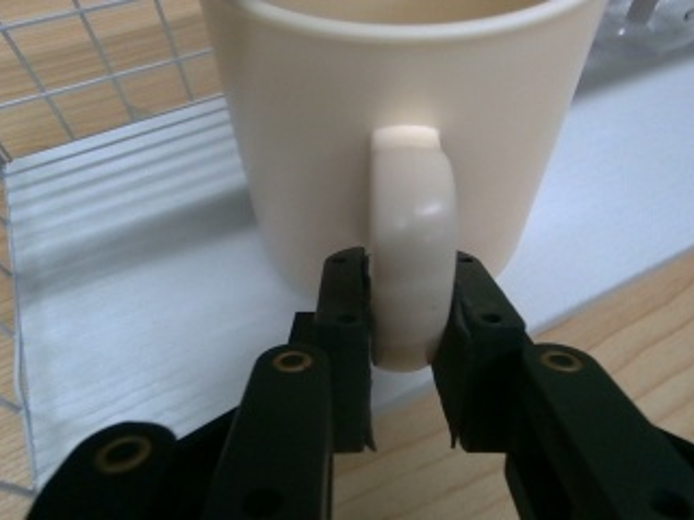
Question: In this picture, how far from the camera is the mug at (402, 107)?
Answer: 7.4 centimeters

Question: What distance separates pixel (408, 365) from the camera?
Answer: 8.5 centimeters

Question: Is pixel (564, 133) nearer the camera than pixel (311, 224) is? (Y/N)
Answer: N

Question: Which one is closer up, pixel (187, 42) or pixel (651, 37)?
Answer: Pixel (651, 37)

Question: How far does the camera sit from pixel (265, 170)?
Answer: 10.7 centimeters

